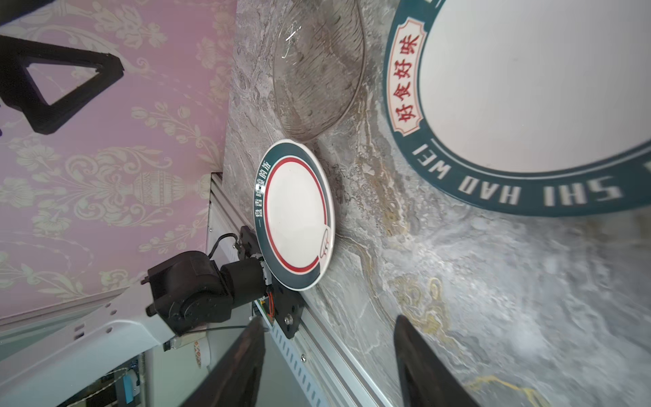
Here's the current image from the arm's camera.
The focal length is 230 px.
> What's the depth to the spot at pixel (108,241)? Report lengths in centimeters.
The camera is 49.7 cm from the spot at pixel (108,241).
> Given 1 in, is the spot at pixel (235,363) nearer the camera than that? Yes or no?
no
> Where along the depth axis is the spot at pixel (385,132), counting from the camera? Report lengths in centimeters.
20.5 cm from the camera.
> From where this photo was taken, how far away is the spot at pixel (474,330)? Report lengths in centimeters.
Somewhere near 16.3 cm.
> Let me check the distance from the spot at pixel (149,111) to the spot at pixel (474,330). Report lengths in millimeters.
Around 589 mm, point to point.
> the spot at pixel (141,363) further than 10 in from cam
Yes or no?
yes
